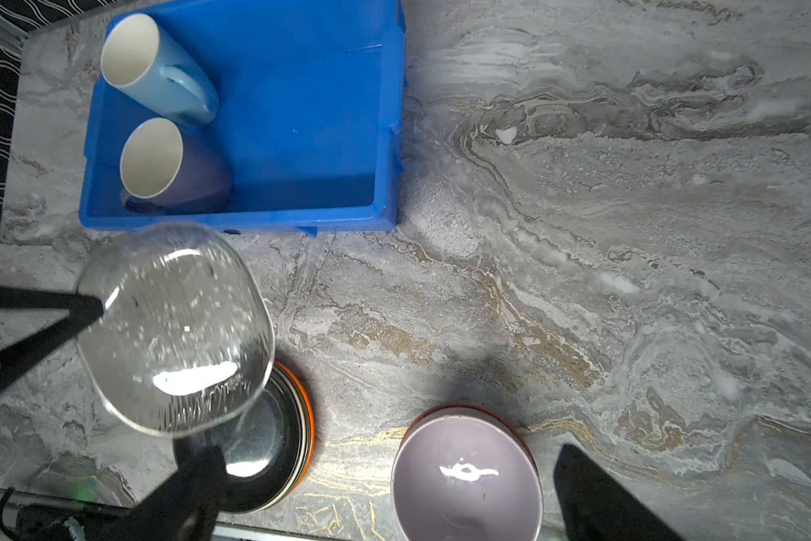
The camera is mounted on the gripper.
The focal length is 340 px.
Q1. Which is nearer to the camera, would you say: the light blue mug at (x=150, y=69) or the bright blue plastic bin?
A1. the light blue mug

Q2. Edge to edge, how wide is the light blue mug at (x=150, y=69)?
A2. 7.7cm

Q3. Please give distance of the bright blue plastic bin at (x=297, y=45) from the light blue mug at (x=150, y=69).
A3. 16.5cm

